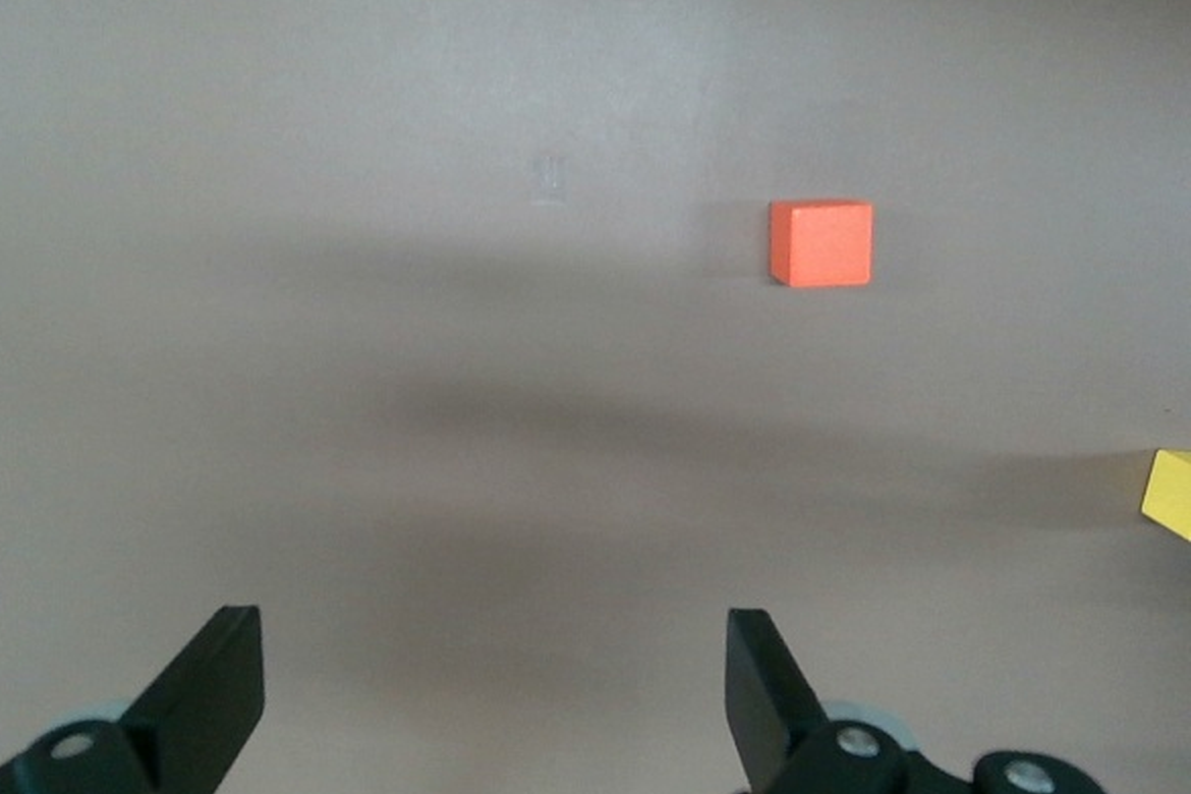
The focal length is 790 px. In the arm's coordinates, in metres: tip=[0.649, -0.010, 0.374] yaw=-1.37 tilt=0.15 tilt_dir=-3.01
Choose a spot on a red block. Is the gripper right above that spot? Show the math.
Red block: at (821, 239)
Going straight down, the gripper lands at: (536, 285)
Gap right in the image: about 0.177 m
Gap up in the image: about 0.033 m
Image right, in the arm's axes = (cos(yaw), sin(yaw)) = (cos(-1.37), sin(-1.37)) = (0.199, -0.980)
Image up, in the arm's axes = (-sin(yaw), cos(yaw)) = (0.980, 0.199)
Move = gap right * image right + gap up * image up = 0.177 * (0.199, -0.980) + 0.033 * (0.980, 0.199) = (0.068, -0.167) m
Goal = tip + move = (0.649, -0.010) + (0.068, -0.167) = (0.717, -0.177) m
Length of the move = sqrt(0.068^2 + (-0.167)^2) = 0.180 m
Lined up (within 0.02 m)? 0.180 >= 0.02, so no
